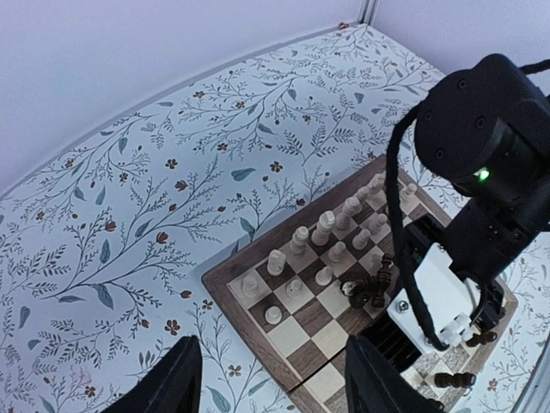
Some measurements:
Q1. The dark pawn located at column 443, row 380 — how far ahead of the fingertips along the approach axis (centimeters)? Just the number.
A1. 6.4

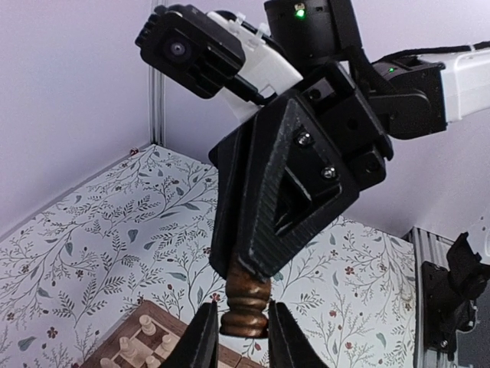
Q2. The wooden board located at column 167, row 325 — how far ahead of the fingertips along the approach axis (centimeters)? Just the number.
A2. 11.2

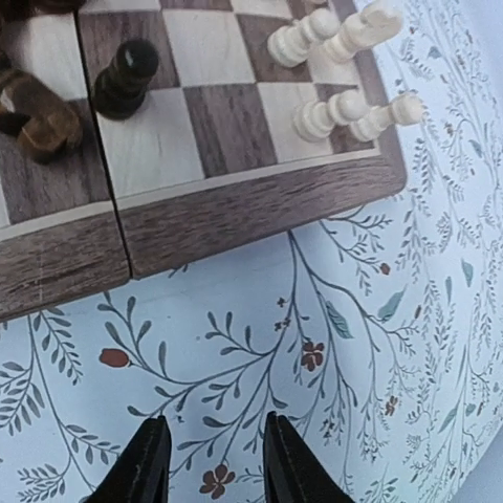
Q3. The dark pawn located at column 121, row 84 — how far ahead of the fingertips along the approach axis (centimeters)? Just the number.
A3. 2.6

